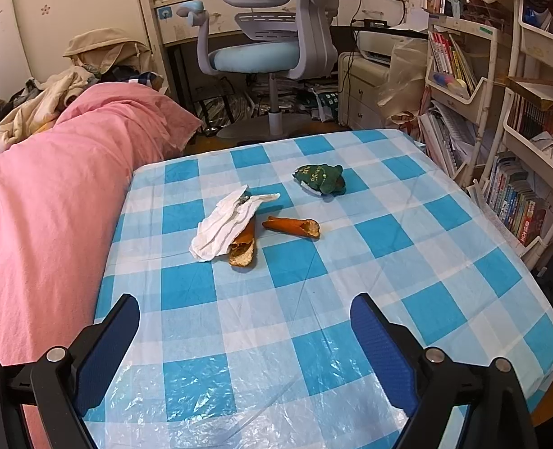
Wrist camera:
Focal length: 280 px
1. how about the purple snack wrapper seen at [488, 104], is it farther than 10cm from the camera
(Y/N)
No purple snack wrapper in view.
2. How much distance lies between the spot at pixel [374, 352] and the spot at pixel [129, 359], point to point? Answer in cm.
21.6
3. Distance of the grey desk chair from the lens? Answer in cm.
61.7
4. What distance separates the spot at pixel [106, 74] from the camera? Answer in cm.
81.7
